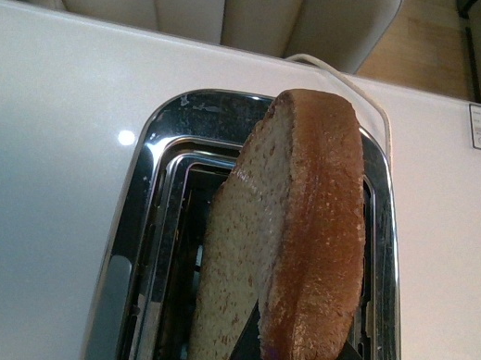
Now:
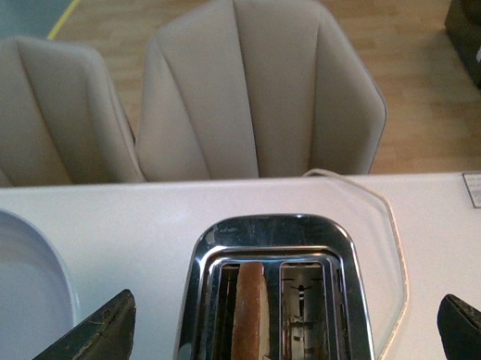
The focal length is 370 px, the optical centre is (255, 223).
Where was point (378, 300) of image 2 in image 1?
hidden
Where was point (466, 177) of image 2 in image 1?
[472, 109]
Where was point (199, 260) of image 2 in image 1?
[152, 147]
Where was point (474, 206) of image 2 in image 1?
[474, 146]
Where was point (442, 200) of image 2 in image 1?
[442, 130]
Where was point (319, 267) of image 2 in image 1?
hidden
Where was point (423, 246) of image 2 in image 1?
[411, 180]
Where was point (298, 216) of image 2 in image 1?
hidden
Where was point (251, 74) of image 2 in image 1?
out of view
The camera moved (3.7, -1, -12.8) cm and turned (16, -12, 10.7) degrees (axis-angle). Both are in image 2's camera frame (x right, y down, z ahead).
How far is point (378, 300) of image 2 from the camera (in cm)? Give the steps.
In image 1: hidden, so can't triangulate
Estimated depth ≈ 49.1 cm
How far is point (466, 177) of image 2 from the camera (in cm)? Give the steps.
In image 1: (472, 109)
Lens distortion: small
Without the rotation = (472, 109) rotated by (-16, 12, -10.7) degrees = (553, 158)
Disparity in x = 553 − 466 = 87 px
Pixels from centre = 553 − 255 = 298 px
Depth = (focal length × move right − pixels from centre × move ahead) ÷ disparity = (370 × 3.7 − 298 × (-12.8)) ÷ 87 = (1369 − (-3814.4)) ÷ 87 = 5183.4 ÷ 87 = 59.6 cm
